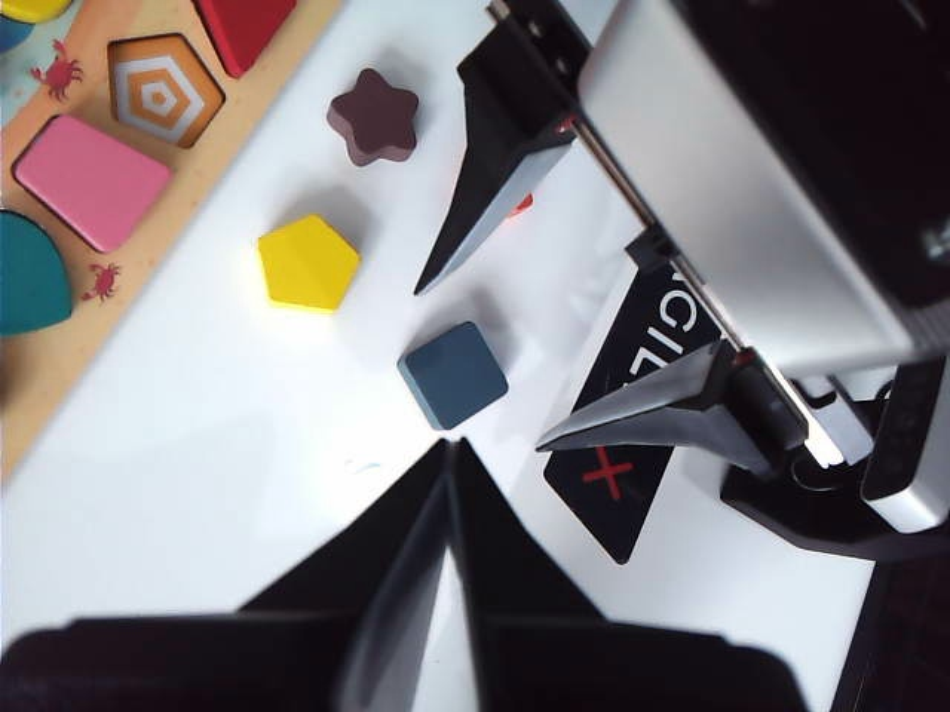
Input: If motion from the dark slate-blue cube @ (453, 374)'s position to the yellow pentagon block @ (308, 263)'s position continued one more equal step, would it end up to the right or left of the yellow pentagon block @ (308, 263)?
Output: left
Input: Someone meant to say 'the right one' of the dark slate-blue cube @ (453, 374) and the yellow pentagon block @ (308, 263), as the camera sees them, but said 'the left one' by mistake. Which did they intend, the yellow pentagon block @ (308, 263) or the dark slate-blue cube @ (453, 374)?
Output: the dark slate-blue cube
